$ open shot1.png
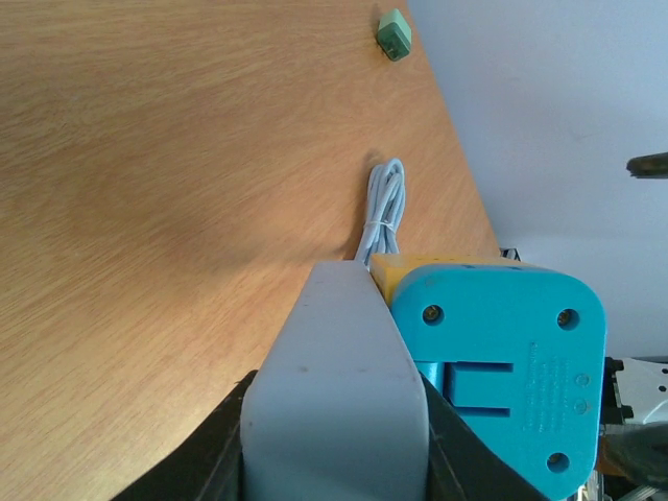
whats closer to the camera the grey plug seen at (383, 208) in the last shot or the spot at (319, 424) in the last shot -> the spot at (319, 424) in the last shot
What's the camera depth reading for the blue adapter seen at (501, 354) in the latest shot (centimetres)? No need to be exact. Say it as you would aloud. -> eleven centimetres
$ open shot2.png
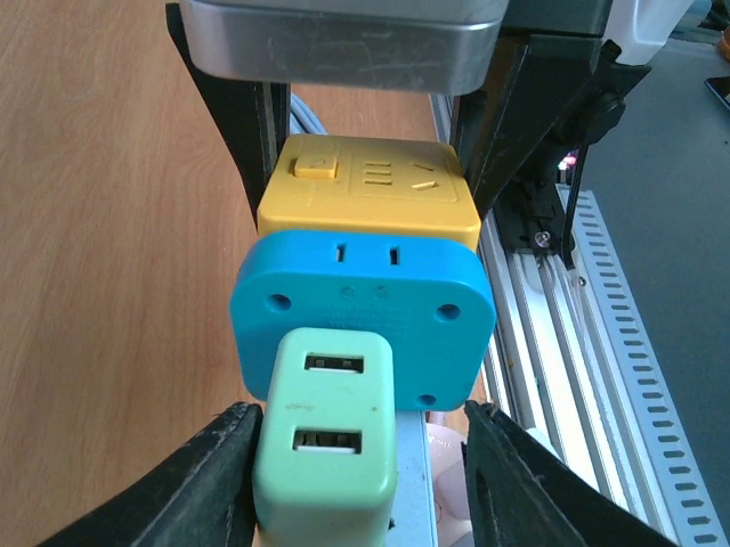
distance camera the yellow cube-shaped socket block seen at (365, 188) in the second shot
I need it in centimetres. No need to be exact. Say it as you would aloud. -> thirteen centimetres
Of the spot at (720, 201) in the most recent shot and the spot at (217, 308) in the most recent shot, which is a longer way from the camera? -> the spot at (720, 201) in the most recent shot
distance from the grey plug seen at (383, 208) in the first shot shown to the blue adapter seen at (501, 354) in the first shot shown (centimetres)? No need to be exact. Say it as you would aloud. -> twenty-nine centimetres
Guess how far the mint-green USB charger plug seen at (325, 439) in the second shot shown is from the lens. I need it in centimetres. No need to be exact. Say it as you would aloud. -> eight centimetres
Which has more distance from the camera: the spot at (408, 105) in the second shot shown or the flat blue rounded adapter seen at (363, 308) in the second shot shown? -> the spot at (408, 105) in the second shot shown
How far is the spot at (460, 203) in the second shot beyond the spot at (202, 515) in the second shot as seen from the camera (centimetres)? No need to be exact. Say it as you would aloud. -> six centimetres
